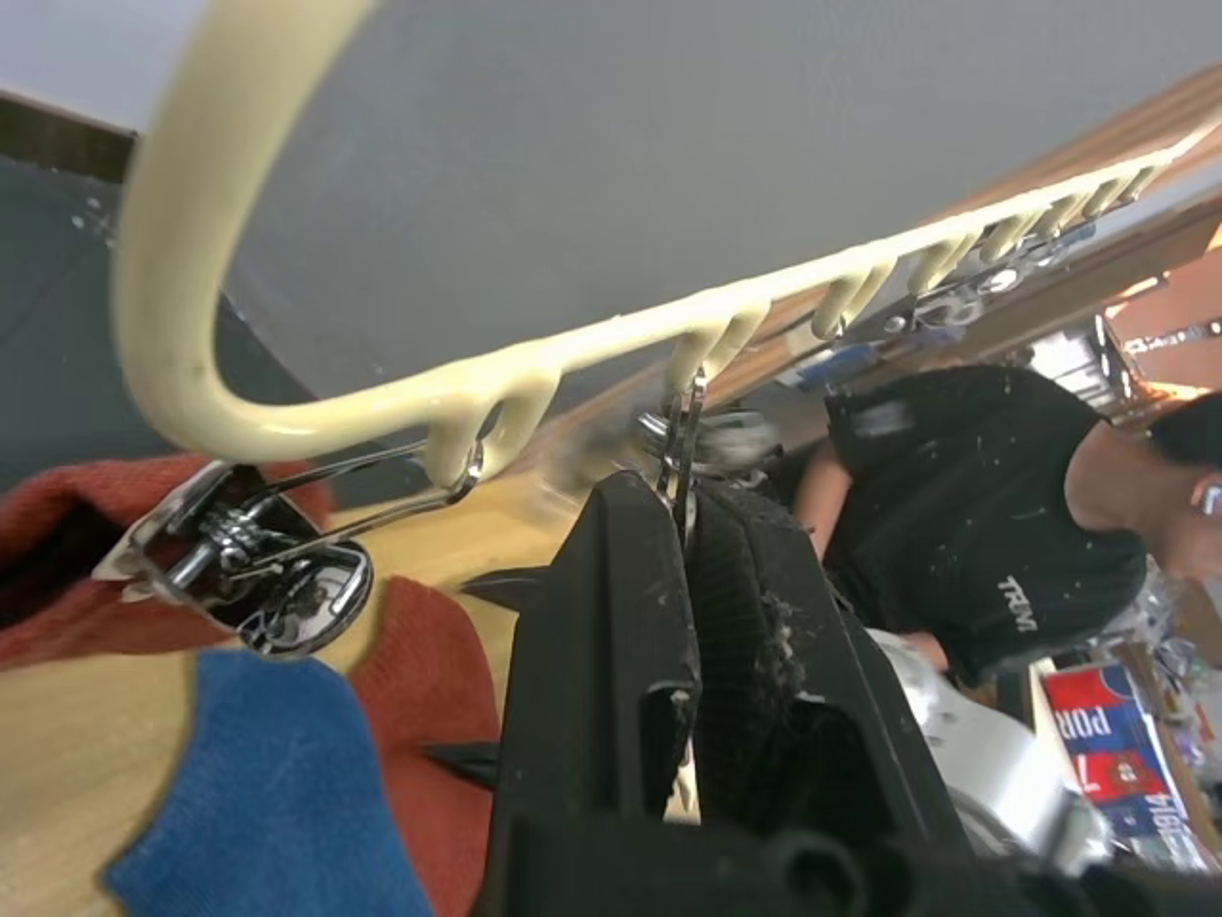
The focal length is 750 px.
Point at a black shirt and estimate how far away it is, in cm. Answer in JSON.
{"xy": [974, 518], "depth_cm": 93.5}
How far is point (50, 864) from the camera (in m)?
0.246
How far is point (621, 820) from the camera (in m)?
0.051
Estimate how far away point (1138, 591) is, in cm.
93.1
